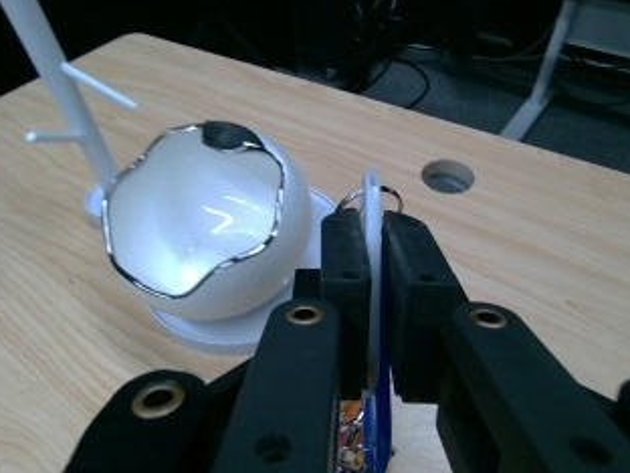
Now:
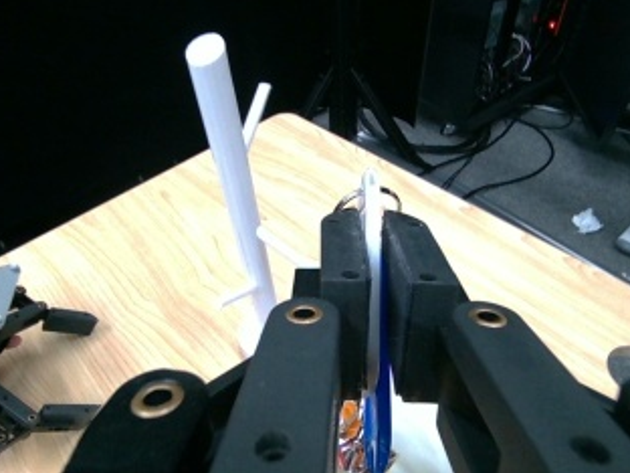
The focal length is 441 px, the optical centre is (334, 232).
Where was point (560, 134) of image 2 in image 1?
[433, 67]
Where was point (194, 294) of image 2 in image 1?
[43, 187]
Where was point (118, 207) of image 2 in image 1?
out of view
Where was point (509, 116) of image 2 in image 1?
[386, 56]
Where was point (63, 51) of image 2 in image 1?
out of view
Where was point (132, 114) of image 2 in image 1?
out of view
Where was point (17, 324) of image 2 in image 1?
out of view
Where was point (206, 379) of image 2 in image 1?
[58, 247]
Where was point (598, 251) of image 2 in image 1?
hidden
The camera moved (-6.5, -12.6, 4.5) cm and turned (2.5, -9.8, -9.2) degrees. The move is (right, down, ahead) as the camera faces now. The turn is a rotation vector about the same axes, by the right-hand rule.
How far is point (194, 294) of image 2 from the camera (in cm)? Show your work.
In image 1: (43, 187)
Lens distortion: small
Without the rotation = (43, 187) rotated by (-2.5, 9.8, 9.2) degrees = (150, 173)
Shift in y = 173 - 294 = -121 px
Pixels from centre = 173 - 232 = -59 px
Depth = (focal length · move down - pixels from centre · move ahead) / shift = (441 · (-12.6) - (-59) · 4.5) / (-121) = (-5556.6 - (-265.5)) / (-121) = -5291.1 / (-121) = 43.7 cm
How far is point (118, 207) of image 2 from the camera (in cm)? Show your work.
In image 1: out of view, so can't triangulate
Estimated depth ≈ 53.7 cm
